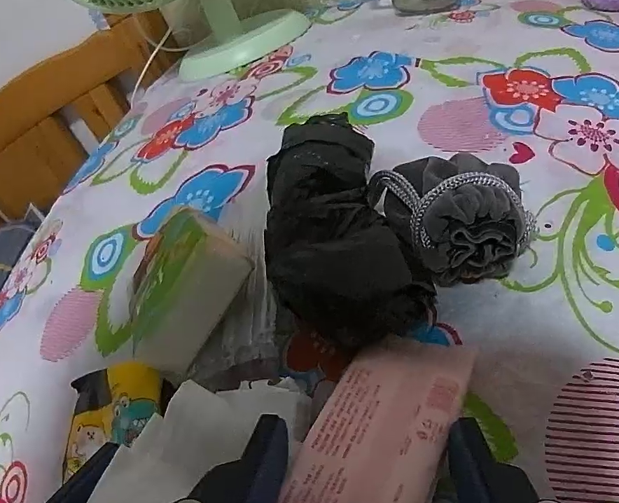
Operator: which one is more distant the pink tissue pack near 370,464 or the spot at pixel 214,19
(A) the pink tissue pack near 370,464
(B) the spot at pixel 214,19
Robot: B
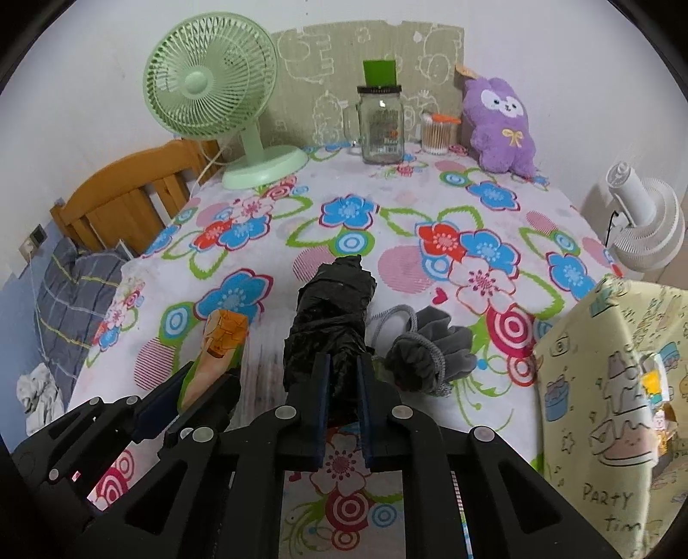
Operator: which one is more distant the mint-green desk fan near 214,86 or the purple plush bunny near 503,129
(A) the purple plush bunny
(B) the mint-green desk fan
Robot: A
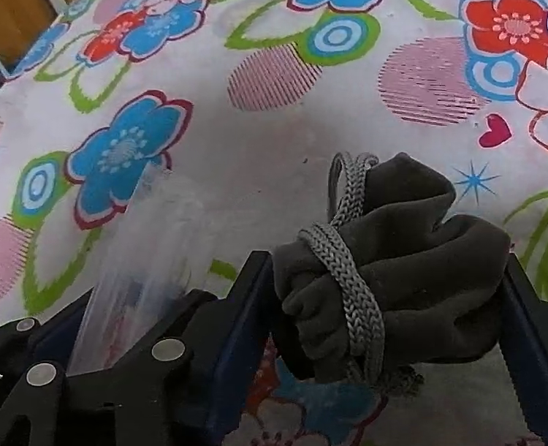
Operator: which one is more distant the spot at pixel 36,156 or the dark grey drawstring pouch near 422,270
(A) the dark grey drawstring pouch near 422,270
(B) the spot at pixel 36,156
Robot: B
